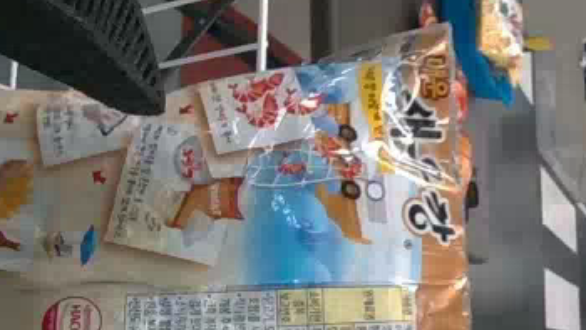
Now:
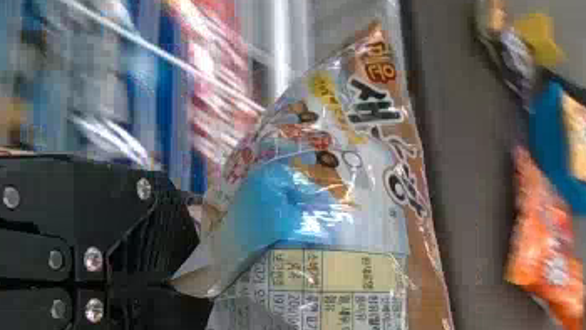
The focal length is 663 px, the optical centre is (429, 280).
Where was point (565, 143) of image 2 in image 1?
[475, 11]
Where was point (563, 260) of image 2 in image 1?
hidden
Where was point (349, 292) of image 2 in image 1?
moved
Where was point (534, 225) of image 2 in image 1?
hidden
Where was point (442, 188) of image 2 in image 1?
[334, 24]
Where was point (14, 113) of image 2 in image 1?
out of view
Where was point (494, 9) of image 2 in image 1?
out of view
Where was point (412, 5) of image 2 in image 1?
out of view
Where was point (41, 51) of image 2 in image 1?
out of view
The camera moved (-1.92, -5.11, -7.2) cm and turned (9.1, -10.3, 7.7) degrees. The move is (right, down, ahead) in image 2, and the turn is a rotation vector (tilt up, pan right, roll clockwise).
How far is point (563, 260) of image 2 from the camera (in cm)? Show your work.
In image 1: hidden, so can't triangulate
Depth ~ 123.8 cm
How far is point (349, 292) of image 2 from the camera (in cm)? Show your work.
In image 1: it moved, so can't triangulate
Depth ~ 17.6 cm
